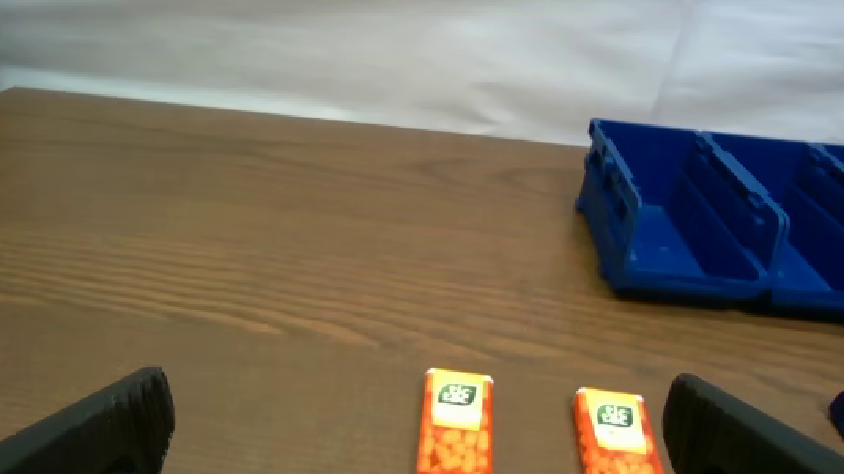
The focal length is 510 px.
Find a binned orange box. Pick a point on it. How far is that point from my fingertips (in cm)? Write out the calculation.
Where the fingertips would meet: at (409, 404), depth ≈ 9.6 cm
Binned orange box: at (455, 432), depth ≈ 26.0 cm
Forward = object depth − fingertip depth = 26.0 − 9.6 = 16.4 cm
Right of the fingertips ≈ 2.4 cm
Down from the fingertips ≈ 7.5 cm
Straight-line distance = √(forward² + right² + down²) = √(16.4² + 2.4² + 7.5²) = 18.2 cm
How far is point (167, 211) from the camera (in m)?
0.431
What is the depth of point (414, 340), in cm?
32.7
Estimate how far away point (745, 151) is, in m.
0.455
